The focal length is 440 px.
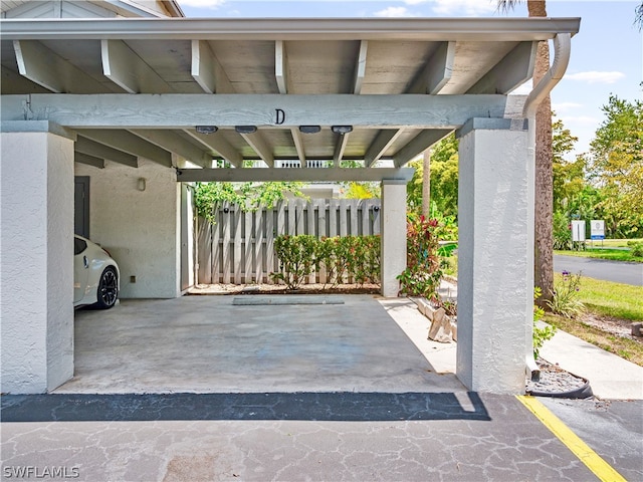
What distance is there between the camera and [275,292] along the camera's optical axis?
1004 centimetres

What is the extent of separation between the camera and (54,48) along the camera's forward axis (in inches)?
148

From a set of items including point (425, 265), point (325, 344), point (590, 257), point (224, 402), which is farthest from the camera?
point (590, 257)

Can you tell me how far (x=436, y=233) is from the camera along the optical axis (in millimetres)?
9297

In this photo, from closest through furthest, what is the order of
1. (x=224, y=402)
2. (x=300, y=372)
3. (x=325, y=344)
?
(x=224, y=402) < (x=300, y=372) < (x=325, y=344)

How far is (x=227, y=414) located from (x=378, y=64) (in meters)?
3.32

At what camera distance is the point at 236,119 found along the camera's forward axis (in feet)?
13.1

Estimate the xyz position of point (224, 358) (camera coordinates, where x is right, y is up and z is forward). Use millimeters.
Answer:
(-1087, -1324, 4969)

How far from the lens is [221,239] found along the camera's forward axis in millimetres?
10836

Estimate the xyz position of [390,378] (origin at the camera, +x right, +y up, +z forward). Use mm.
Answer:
(665, -1326, 4285)

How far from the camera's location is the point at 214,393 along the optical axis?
3918 mm

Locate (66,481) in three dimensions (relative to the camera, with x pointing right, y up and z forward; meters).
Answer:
(-1.48, -1.40, 2.57)

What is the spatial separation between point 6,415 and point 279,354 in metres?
2.58

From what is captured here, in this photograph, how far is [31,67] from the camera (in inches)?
145

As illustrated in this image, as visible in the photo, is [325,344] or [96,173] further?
[96,173]

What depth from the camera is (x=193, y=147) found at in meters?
8.09

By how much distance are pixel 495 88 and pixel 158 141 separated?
4.43 meters

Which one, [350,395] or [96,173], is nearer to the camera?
[350,395]

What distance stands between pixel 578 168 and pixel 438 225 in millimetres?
14000

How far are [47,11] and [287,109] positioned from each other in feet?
23.9

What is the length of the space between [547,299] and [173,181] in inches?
295

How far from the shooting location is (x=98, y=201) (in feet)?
30.1

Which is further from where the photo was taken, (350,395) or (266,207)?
(266,207)
